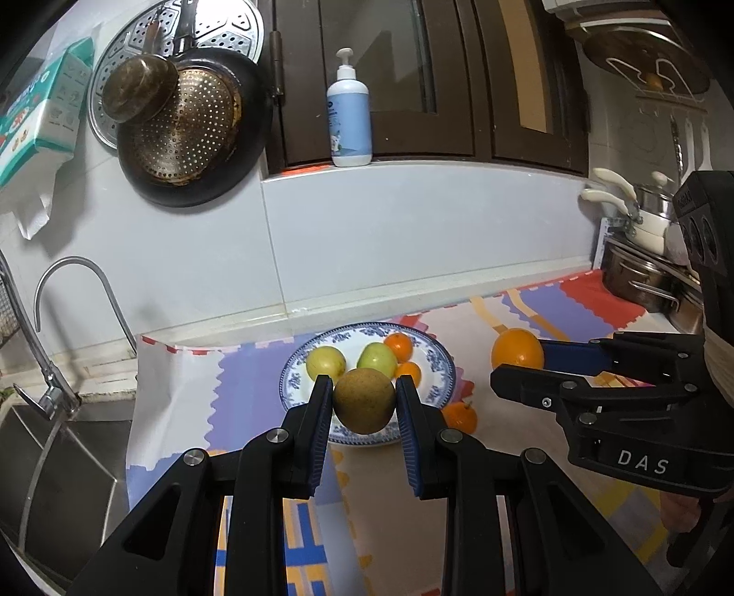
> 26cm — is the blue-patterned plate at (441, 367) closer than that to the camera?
No
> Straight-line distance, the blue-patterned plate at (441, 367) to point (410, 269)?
About 17.4cm
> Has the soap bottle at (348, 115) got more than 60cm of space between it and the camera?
No
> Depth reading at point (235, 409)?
About 31.5cm
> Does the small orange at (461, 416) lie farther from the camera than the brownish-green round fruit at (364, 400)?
Yes
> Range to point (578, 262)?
About 52.9cm
